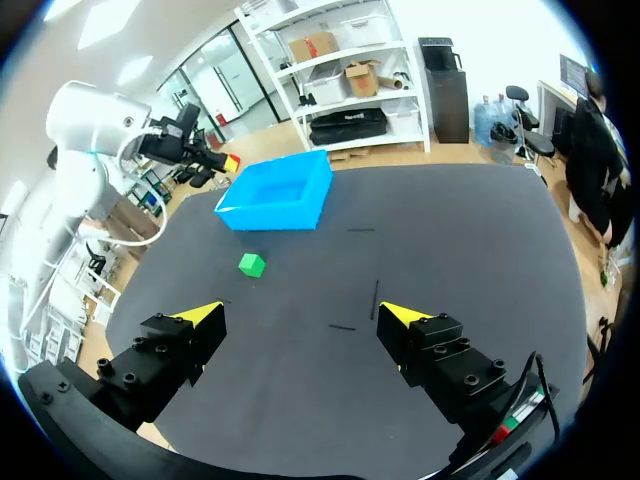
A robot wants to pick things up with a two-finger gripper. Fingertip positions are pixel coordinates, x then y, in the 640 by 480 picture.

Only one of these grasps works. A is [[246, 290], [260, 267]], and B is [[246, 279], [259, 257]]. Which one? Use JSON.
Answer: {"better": "B", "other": "finger_hits_object"}

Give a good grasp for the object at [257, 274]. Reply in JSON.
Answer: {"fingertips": [[240, 279], [271, 258]]}

